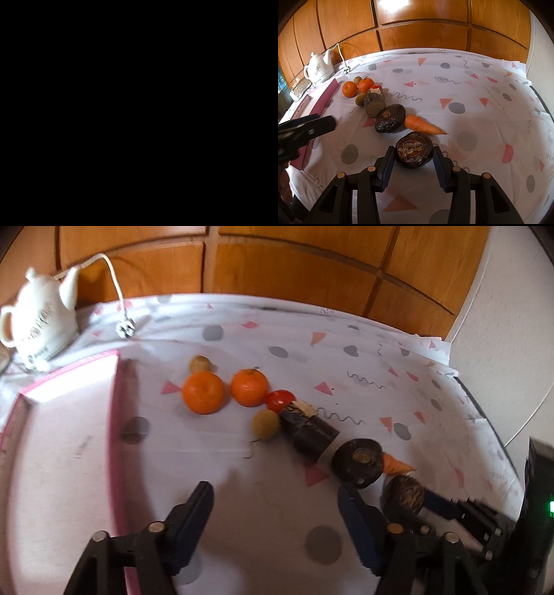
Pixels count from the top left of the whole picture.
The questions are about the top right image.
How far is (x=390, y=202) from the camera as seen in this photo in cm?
8.8

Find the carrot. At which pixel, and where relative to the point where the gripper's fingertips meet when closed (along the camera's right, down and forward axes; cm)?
(422,125), offset (1.1, -3.0, 1.2)

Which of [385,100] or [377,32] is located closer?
[385,100]

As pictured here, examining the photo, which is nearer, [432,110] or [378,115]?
[378,115]

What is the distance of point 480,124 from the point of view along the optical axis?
0.484 ft

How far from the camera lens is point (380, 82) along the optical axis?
0.26 metres

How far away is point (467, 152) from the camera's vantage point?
0.398ft

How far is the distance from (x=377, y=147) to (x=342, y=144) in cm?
6.5

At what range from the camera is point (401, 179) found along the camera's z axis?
106 millimetres

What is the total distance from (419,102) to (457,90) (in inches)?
3.69

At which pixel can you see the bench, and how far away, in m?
(476, 90), 0.208 m

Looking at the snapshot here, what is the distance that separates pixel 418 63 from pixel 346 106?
0.23 metres

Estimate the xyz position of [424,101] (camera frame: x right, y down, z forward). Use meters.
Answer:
(0.019, -0.034, 0.191)

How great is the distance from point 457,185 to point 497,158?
0.328 feet

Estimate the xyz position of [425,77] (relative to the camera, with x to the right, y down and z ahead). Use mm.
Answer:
(30, -106, 250)

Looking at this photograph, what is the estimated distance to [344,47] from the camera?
1.213 ft

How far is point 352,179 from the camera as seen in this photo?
0.209 ft

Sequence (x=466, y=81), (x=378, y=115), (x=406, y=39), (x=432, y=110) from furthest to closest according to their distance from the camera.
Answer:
(x=406, y=39)
(x=466, y=81)
(x=432, y=110)
(x=378, y=115)

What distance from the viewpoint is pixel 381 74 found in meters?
0.28
